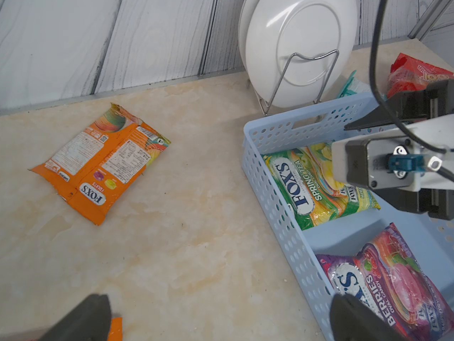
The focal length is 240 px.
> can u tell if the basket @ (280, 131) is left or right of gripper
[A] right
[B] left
[A] right
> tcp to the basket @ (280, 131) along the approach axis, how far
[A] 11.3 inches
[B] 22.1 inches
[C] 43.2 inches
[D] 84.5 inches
[A] 11.3 inches
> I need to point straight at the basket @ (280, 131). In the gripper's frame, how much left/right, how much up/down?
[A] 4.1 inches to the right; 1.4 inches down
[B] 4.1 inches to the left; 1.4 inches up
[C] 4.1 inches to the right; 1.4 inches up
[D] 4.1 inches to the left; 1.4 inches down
[A] 4.1 inches to the right; 1.4 inches down
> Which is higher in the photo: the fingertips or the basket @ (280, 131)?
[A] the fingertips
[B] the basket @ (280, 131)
[B] the basket @ (280, 131)
